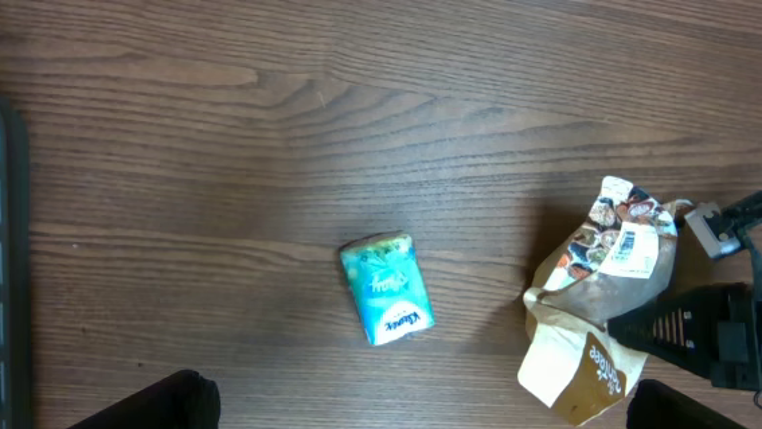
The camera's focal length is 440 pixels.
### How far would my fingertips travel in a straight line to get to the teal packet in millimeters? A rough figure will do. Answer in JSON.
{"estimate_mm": 217}

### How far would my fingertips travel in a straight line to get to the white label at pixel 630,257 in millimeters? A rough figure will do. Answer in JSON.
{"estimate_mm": 283}

